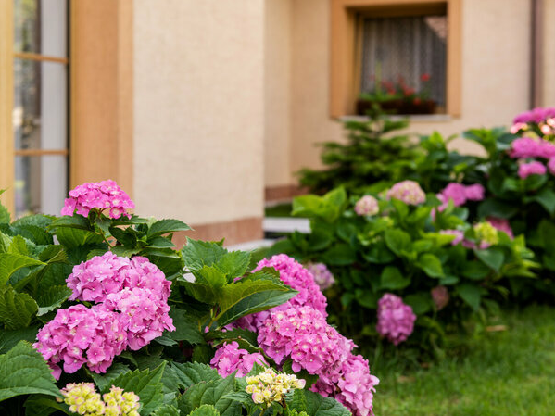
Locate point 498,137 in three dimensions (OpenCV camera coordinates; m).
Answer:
(1.23, -0.39, 4.47)

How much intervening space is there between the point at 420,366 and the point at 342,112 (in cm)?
624

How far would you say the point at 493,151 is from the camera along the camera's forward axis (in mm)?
4355

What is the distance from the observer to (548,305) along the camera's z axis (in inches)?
181

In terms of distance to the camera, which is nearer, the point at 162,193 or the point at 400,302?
the point at 400,302

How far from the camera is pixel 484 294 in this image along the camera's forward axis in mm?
3233

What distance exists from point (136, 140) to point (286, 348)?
2.76 meters

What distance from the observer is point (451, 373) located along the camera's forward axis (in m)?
3.05

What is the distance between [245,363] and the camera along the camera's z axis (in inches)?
44.1

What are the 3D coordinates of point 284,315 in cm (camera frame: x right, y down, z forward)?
(1, 17, 122)

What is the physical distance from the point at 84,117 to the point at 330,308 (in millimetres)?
1484

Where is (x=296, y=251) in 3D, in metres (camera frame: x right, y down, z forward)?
(0.08, 0.18, 3.27)

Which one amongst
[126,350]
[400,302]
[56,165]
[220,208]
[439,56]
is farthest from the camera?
[439,56]

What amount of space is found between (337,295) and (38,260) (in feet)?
7.71

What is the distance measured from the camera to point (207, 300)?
121cm

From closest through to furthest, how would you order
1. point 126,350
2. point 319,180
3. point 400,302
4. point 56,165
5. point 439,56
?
point 126,350 → point 400,302 → point 56,165 → point 319,180 → point 439,56

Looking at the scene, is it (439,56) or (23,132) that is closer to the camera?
(23,132)

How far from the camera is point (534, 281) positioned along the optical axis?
14.7 feet

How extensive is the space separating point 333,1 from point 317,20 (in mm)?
277

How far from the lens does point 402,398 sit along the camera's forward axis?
2753mm

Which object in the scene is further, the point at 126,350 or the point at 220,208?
the point at 220,208

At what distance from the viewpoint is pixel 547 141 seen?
15.1ft

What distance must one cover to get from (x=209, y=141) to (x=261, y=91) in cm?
76
